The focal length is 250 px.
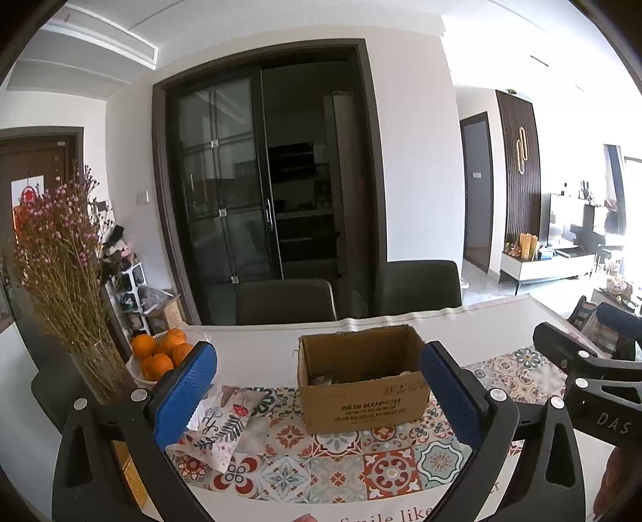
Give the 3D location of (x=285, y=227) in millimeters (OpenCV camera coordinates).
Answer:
(-382, -537, 2835)

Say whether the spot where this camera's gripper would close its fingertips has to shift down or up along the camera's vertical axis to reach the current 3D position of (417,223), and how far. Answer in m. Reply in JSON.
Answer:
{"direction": "up", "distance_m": 0.359}

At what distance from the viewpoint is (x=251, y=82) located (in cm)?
128.4

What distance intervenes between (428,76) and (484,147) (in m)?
2.044

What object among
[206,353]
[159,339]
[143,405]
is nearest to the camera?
[143,405]

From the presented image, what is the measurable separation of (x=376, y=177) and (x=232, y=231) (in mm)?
1044

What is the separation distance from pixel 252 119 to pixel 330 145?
0.577 metres

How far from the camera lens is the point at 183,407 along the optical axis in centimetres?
7.9

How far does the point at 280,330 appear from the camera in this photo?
79.6cm

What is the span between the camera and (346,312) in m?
2.012

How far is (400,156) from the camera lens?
1.368 meters

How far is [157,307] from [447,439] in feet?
6.182

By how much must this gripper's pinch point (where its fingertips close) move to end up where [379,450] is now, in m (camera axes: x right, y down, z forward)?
(0.114, 0.292, 0.229)

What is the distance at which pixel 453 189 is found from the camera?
1.425 meters

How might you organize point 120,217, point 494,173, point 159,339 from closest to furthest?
point 159,339 < point 120,217 < point 494,173

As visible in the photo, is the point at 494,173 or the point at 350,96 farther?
the point at 494,173

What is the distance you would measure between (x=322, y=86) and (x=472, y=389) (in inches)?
90.05

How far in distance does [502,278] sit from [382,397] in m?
2.945

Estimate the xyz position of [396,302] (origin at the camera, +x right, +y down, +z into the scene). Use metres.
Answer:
(0.318, 0.118, 0.968)

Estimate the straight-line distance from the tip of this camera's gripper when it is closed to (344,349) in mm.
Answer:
398

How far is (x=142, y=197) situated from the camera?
4.783ft

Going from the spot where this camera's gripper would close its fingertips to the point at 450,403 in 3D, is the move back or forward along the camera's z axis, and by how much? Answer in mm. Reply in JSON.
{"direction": "back", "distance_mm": 50}

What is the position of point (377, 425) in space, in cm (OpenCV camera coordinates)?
(11.5, 29.4, 40.3)

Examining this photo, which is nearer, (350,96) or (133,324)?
(350,96)

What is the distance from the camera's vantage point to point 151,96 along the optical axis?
1.176 metres

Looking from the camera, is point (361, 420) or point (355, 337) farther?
point (355, 337)

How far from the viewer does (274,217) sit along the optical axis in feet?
5.332
